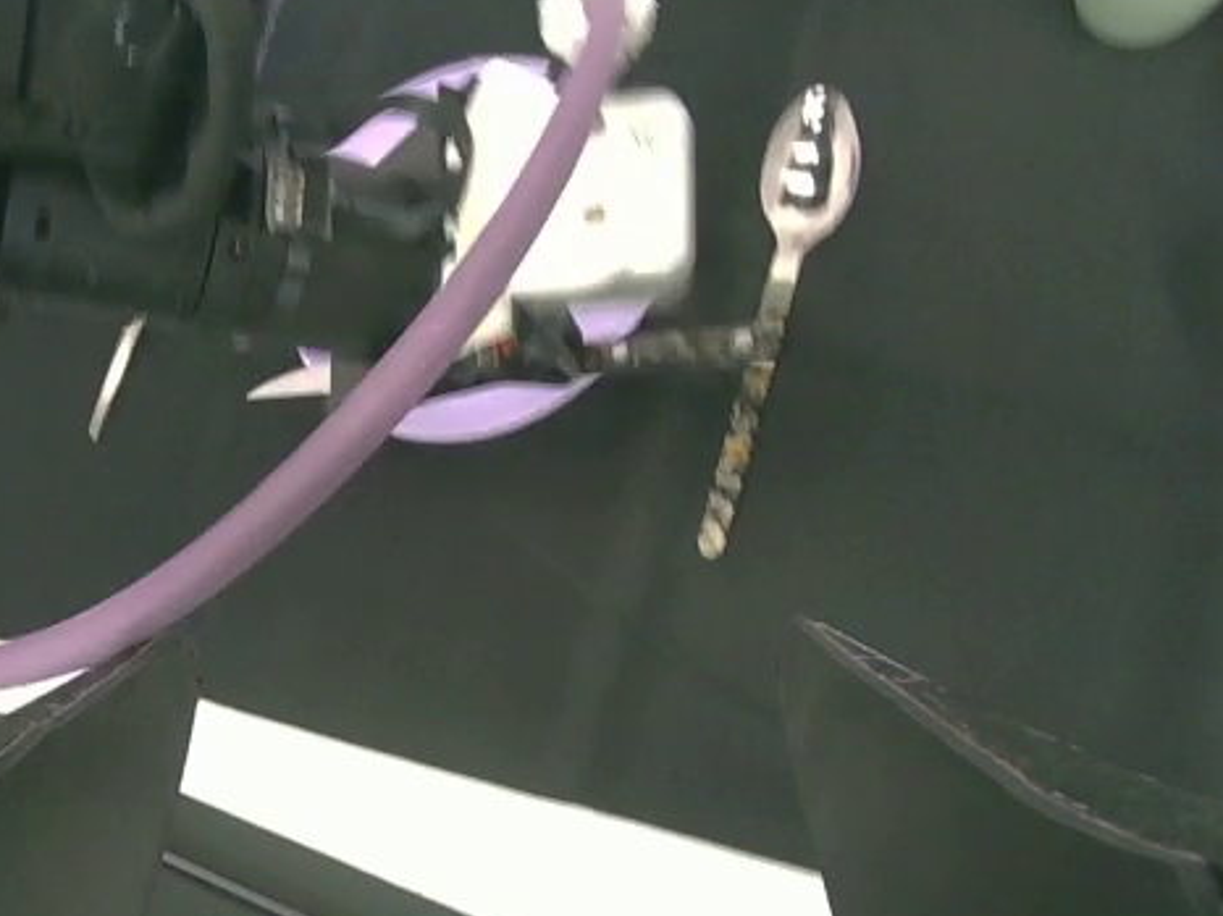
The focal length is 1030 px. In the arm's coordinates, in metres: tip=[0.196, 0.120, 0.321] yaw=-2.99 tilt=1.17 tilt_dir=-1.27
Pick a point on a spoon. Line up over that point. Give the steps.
Spoon: pixel (812, 161)
Where the gripper would land: (735, 746)
Error right in the picture ≈ 0.053 m
Error up in the picture ≈ 0.255 m
Picture right, in the arm's axes = (cos(yaw), sin(yaw)) = (cos(-2.99), sin(-2.99)) = (-0.989, -0.151)
Picture up, in the arm's axes = (-sin(yaw), cos(yaw)) = (0.151, -0.989)
Move = error right × picture right + error up × picture up = 0.053 × (-0.989, -0.151) + 0.255 × (0.151, -0.989) = (-0.014, -0.260) m
New position = tip + move = (0.196, 0.120) + (-0.014, -0.260) = (0.182, -0.140) m
Distance to move = √((-0.014)² + (-0.260)²) = 0.260 m
Lined up before moving (within 0.02 m)? 0.260 ≥ 0.02, so no
